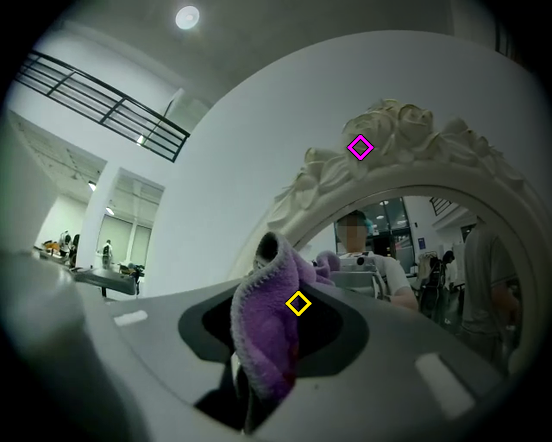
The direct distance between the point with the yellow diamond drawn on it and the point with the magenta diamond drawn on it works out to 14.7 cm.
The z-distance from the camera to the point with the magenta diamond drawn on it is 10.5 cm.
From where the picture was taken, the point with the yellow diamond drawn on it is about 8.2 cm away.
